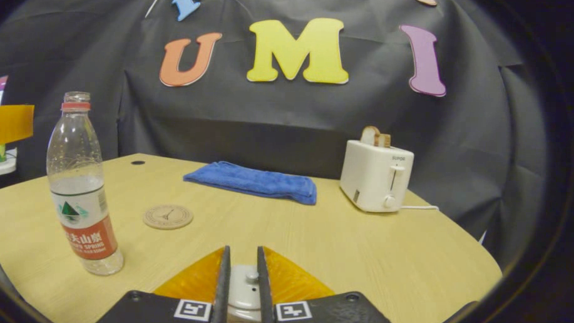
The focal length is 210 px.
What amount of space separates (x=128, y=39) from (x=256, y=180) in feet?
3.592

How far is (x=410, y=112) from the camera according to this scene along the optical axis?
53.4 centimetres

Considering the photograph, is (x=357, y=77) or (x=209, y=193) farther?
(x=357, y=77)

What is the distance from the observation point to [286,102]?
0.631 m

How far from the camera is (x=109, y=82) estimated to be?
60.2 cm

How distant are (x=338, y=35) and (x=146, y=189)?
78.8 centimetres

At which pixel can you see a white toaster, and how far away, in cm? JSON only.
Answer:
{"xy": [377, 176], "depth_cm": 40.3}

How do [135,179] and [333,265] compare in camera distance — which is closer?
[333,265]

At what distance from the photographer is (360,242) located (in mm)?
298

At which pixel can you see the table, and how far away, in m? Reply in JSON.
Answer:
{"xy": [377, 257], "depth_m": 0.251}

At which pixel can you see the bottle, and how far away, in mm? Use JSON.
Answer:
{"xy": [82, 194], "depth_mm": 104}

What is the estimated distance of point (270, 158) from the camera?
2.218ft

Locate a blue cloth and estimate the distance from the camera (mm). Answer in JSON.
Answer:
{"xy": [251, 181], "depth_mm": 515}

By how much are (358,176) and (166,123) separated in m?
0.744

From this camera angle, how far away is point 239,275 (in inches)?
3.99

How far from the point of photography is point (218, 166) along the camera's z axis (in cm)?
60.2

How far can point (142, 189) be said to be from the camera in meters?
0.376

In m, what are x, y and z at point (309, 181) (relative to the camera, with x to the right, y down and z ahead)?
(0.066, 0.065, 0.567)

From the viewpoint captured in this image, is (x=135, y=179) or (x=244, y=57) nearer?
(x=135, y=179)

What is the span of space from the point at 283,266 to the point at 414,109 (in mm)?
643

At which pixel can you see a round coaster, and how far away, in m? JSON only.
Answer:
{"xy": [168, 216], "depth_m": 0.288}

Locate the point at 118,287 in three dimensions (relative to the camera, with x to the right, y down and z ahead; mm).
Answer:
(-167, 155, 110)
